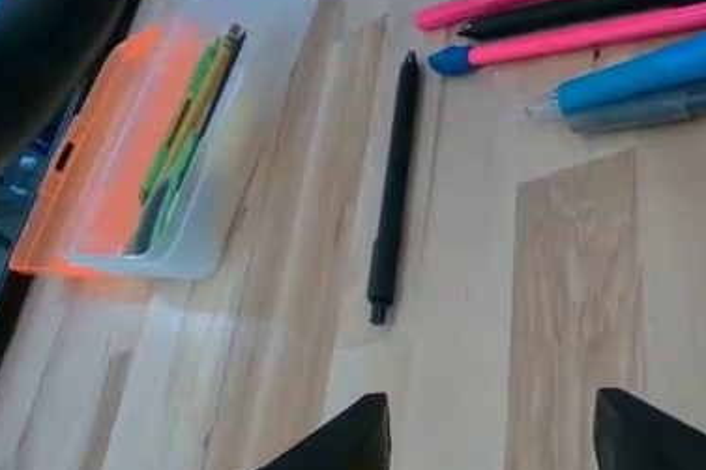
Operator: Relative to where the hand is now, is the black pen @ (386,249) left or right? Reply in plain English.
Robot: My answer: left.
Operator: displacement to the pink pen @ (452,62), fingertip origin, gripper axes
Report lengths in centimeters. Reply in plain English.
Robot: That's 0.6 centimetres left, 6.9 centimetres up and 19.7 centimetres forward.
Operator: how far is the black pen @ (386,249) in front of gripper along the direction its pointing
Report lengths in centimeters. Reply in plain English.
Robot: The black pen @ (386,249): 15.3 centimetres.
